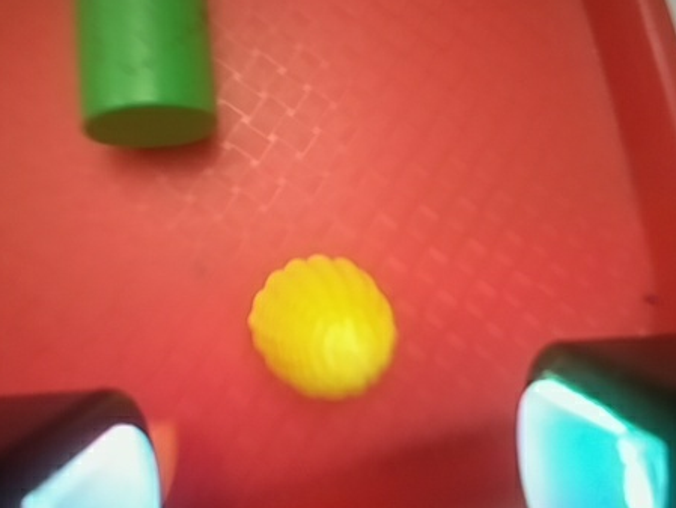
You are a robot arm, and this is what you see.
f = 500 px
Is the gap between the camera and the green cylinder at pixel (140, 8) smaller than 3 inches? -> No
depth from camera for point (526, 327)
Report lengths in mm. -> 136 millimeters
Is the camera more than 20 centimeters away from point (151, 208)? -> No
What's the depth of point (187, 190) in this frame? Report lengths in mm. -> 123 millimeters
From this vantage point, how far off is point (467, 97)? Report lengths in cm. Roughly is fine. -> 14 centimeters
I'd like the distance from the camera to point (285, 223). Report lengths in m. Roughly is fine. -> 0.13 meters
